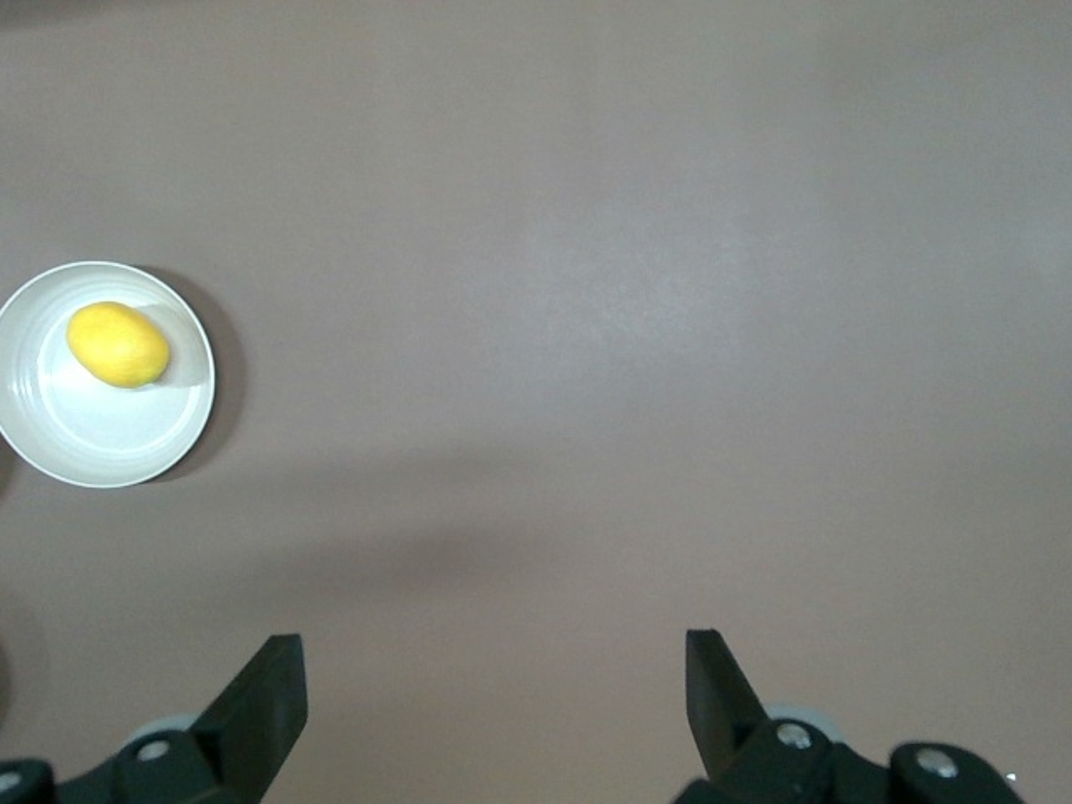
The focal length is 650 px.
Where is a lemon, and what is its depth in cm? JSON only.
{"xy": [118, 342], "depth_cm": 52.6}
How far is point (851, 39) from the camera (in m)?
0.582
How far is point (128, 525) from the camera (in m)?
0.595
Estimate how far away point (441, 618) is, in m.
0.605
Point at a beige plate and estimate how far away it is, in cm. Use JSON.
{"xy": [101, 444], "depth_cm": 58.5}
